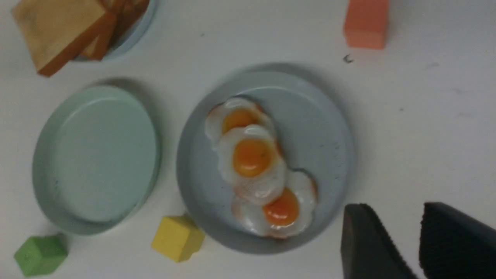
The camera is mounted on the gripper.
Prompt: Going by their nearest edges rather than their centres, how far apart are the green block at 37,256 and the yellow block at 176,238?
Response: Roughly 14.4 cm

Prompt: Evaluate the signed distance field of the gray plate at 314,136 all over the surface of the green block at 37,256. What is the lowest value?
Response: Roughly 17.0 cm

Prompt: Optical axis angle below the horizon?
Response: Roughly 65 degrees

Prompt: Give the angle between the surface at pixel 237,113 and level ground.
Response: Roughly 9 degrees

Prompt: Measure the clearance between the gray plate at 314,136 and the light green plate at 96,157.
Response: Roughly 2.1 cm

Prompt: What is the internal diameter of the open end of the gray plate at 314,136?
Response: Roughly 17.4 cm

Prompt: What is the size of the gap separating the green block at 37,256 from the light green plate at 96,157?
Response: Roughly 1.7 cm

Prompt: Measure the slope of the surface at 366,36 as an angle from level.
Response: Roughly 89 degrees

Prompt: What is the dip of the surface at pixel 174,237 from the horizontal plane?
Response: Roughly 1 degree

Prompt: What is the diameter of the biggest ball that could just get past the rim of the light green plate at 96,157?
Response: Roughly 17.4 cm

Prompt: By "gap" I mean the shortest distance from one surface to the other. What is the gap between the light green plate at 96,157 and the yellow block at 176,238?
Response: Roughly 4.4 cm

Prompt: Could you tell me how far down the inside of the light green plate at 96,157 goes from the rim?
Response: Roughly 1.6 cm

